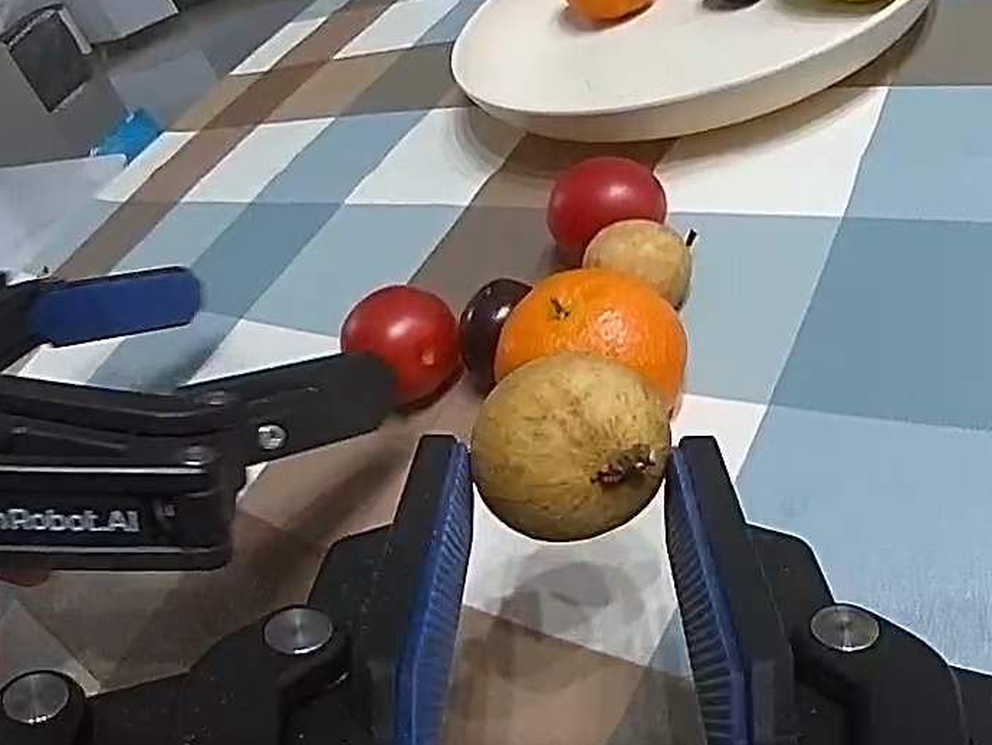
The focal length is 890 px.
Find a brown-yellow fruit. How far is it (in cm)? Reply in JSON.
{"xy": [567, 445], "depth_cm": 11.9}
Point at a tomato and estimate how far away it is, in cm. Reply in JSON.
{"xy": [407, 328], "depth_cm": 22.1}
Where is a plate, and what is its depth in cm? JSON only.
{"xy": [719, 48], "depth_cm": 32.2}
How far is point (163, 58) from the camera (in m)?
2.968
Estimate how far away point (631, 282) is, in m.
0.193
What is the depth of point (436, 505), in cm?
10.6
